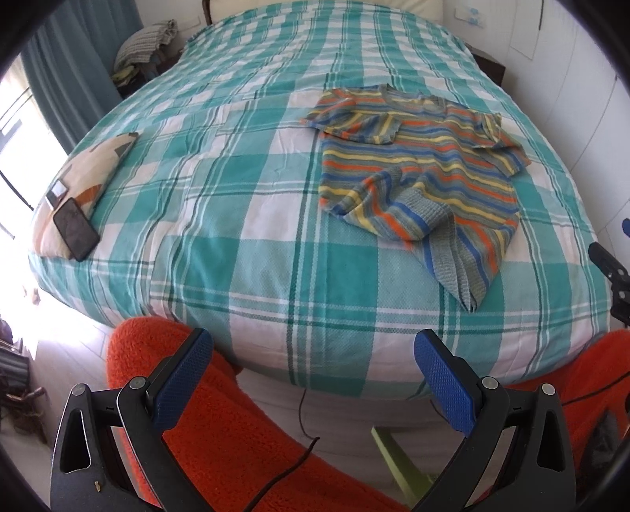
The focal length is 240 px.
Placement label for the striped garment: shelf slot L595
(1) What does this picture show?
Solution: It shows a gripper's view of a striped knit garment lying on a bed with a plaid cover.
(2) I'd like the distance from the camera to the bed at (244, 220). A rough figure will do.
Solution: 32 cm
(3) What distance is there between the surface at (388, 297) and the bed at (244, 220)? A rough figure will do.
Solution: 21 cm
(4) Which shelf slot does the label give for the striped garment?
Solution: The label gives shelf slot L595.
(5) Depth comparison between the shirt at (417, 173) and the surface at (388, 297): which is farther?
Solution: the shirt at (417, 173)
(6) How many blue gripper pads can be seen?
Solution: There are two blue gripper pads.
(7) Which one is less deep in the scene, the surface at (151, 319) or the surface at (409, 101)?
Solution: the surface at (151, 319)
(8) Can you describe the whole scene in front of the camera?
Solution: A bed with a teal and white plaid cover fills most of the view, with a striped knit garment lying on it and a phone near the left edge. Two dark gripper fingers with blue pads reach in from the bottom, with bright orange-red fabric around them. A blue-grey curtain hangs at the left and a white wall runs along the right.
